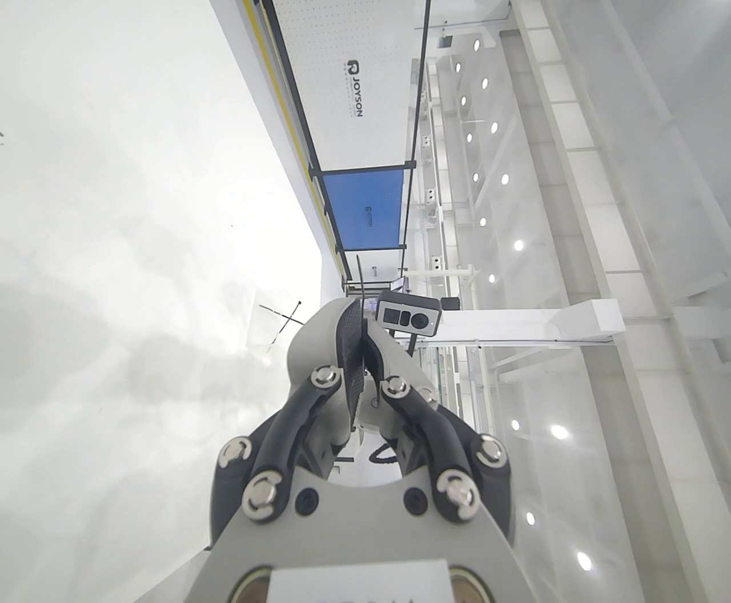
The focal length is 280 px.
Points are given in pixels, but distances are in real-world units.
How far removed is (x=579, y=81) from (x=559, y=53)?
0.714m

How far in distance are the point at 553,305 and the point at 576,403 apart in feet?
4.483

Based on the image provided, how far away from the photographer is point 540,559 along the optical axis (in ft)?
11.884

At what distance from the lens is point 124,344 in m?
0.191

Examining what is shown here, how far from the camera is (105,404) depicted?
0.576 feet

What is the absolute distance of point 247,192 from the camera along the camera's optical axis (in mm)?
365

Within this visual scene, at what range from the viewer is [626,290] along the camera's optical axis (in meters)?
3.051

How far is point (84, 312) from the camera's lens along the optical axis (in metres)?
0.165

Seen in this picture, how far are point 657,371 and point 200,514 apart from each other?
13.913 ft

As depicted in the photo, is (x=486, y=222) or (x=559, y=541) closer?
(x=559, y=541)

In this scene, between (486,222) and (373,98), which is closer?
(373,98)

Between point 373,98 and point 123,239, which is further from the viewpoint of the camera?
point 373,98

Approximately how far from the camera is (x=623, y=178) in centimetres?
313.0

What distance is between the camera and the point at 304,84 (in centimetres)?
192.4

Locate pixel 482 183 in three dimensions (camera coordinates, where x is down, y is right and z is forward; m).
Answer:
(-2.702, 2.378, 5.070)

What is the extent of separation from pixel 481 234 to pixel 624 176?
7.222 ft

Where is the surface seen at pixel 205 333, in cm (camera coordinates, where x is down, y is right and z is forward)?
(1.6, -17.2, 27.9)
